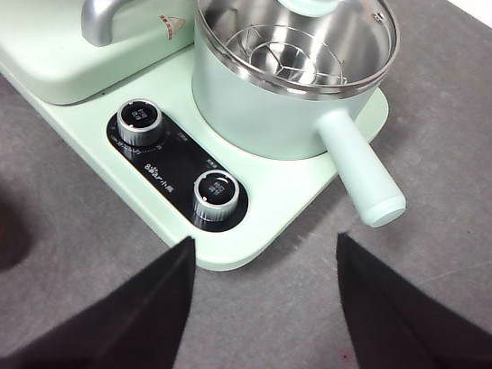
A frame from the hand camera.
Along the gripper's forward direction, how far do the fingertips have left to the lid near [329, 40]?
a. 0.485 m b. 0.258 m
b
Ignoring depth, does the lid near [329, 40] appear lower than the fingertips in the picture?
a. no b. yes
a
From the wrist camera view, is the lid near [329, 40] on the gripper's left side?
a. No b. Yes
a
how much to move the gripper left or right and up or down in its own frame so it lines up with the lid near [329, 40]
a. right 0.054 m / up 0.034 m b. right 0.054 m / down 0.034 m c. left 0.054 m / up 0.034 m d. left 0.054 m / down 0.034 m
a
